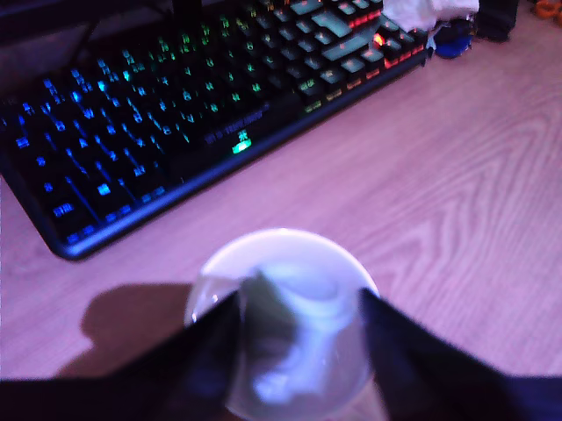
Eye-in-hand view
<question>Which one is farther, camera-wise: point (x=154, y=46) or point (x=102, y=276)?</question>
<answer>Point (x=154, y=46) is the farther one.</answer>
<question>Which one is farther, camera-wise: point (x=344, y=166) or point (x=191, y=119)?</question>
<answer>Point (x=344, y=166) is the farther one.</answer>
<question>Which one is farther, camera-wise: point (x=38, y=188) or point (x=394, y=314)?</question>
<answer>Point (x=38, y=188) is the farther one.</answer>
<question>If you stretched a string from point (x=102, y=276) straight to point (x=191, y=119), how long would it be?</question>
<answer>approx 117 millimetres</answer>
